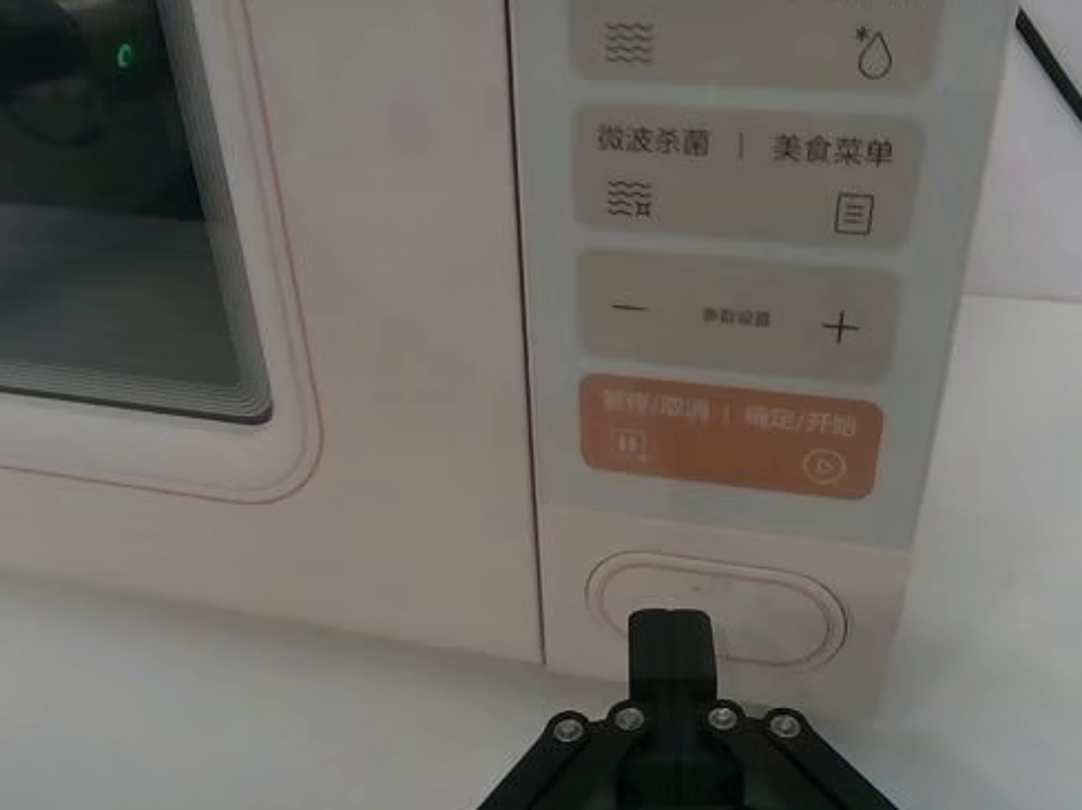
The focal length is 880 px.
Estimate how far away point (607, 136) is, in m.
0.15
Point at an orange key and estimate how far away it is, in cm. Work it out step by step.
Location: (729, 437)
Edge pixels: (578, 420), (879, 452)
Apparent size = sqrt((879 - 578)^2 + (452 - 420)^2) = 303 px
True size ≈ 5.9 cm
Distance = focal length * true size / apparent size = 880 * 5.9 / 303 = 17.1 cm
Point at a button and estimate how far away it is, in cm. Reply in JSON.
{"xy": [771, 598], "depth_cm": 18.8}
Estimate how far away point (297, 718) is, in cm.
21.8
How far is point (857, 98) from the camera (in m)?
0.14
